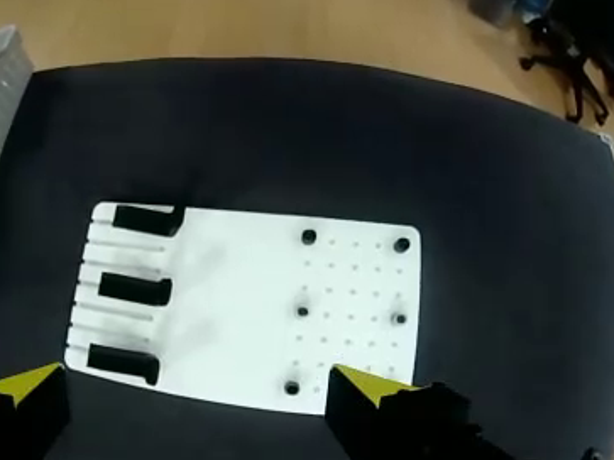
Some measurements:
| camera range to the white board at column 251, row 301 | 280 mm |
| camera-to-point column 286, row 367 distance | 266 mm |
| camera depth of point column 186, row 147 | 325 mm |
